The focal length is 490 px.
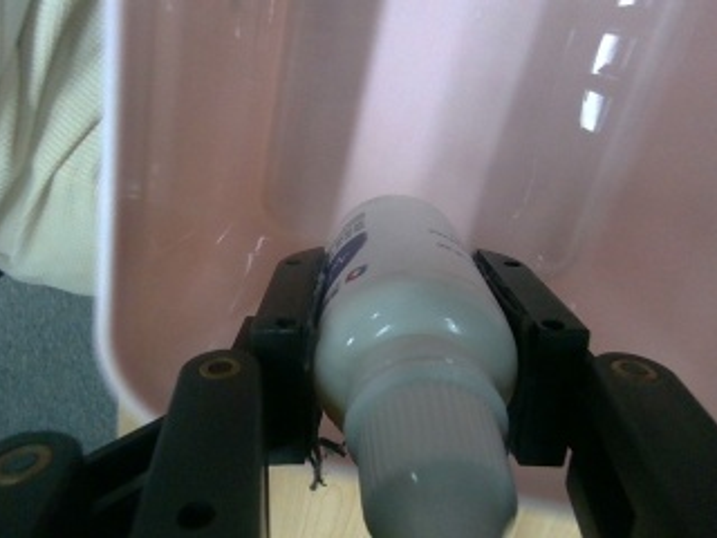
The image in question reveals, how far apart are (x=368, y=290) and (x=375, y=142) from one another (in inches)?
5.43

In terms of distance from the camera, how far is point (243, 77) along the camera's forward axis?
186 mm

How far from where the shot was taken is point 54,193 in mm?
248

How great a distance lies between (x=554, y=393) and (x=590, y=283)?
0.532 ft

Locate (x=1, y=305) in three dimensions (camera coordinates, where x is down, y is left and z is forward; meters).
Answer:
(0.070, 0.681, 0.907)

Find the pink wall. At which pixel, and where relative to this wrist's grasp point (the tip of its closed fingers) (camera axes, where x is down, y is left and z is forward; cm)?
(657, 169), offset (-4.7, -11.5, 8.6)

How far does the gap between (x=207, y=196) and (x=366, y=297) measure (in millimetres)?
132

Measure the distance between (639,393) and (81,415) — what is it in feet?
3.86

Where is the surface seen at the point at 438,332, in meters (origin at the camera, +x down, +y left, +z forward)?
(0.010, -0.012, 0.073)

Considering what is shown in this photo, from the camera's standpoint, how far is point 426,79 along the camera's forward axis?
0.19m

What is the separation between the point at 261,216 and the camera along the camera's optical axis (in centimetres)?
21.6

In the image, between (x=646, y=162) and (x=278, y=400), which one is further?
(x=646, y=162)

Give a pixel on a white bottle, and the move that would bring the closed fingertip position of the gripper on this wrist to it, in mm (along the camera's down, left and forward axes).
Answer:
(402, 337), offset (4, 0, -40)

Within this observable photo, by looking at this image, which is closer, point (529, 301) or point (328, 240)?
point (529, 301)

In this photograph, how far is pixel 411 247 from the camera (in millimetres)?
88

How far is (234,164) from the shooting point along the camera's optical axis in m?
0.20

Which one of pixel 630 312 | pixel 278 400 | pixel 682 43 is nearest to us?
pixel 278 400

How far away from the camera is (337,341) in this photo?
76 mm

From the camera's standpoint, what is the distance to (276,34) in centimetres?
18.8
